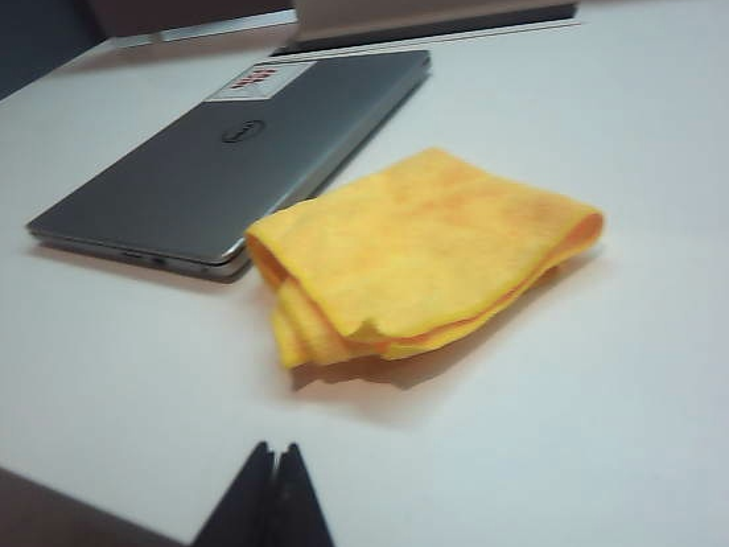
I need the approach-axis distance from the fingertips to the yellow rag. -> 19.8 cm
How far across, left or right, is the yellow rag from the jaws? -> right 3.4 cm
